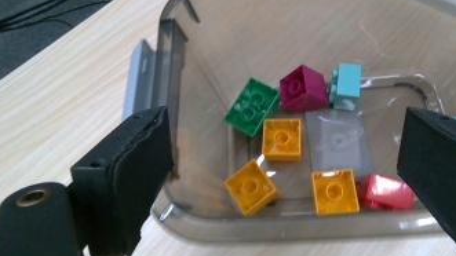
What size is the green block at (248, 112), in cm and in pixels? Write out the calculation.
Physical span ≈ 4.9 cm
Edge pixels: (238, 129), (267, 86)
Span in the image = √((267 − 238)² + (129 − 86)²) = 52 px
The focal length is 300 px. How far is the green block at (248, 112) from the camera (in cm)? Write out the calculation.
Depth = focal length × physical span / span in the image = 300 × 4.9 / 52 = 28.3 cm
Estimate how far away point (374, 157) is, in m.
0.262
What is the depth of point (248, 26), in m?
0.232
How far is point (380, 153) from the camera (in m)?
0.263
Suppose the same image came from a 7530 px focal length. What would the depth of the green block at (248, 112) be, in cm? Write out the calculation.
Depth = focal length × physical span / span in the image = 7530 × 4.9 / 52 = 709.6 cm
